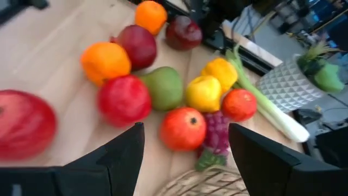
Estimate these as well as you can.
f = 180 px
**Question:** Does reaching the apple at pixel column 24, row 125 mean moving the hand left or right? Reply in plain English.
**Answer:** Should be left.

**Question:** Along the approach axis only, how far from the fingertips to the apple at pixel column 24, row 125, in mm? Reply in plain English.
**Answer:** Around 59 mm to go.

